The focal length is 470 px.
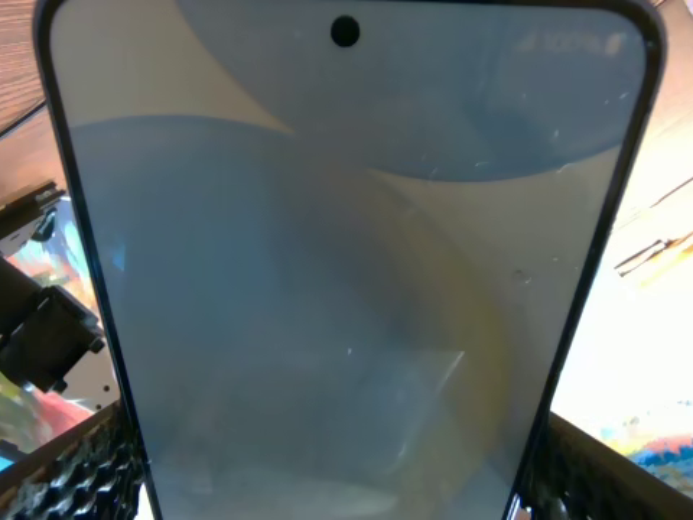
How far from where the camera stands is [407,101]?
0.06 meters

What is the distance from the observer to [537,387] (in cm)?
8.0

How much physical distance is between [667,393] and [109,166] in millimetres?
1411

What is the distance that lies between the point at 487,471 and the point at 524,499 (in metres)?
0.01

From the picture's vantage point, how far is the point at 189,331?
7.8 centimetres

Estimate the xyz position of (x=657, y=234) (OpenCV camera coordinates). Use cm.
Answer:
(61.7, -5.0, 92.9)

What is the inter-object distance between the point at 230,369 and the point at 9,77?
0.34 metres

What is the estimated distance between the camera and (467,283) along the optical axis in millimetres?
73

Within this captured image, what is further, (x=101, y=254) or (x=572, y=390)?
(x=572, y=390)

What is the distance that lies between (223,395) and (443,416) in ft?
0.13

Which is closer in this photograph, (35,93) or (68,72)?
(68,72)

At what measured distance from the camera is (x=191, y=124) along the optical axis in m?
0.06

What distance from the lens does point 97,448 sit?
0.08m

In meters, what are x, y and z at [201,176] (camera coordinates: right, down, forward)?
(-0.021, -0.012, 0.067)

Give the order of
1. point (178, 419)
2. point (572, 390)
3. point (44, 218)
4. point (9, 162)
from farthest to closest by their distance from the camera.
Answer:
point (572, 390) > point (44, 218) > point (9, 162) > point (178, 419)

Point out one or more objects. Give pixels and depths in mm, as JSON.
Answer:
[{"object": "phone", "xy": [341, 260], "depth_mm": 72}]

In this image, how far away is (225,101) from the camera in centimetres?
6.2

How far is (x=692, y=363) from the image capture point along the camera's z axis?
1.09 metres
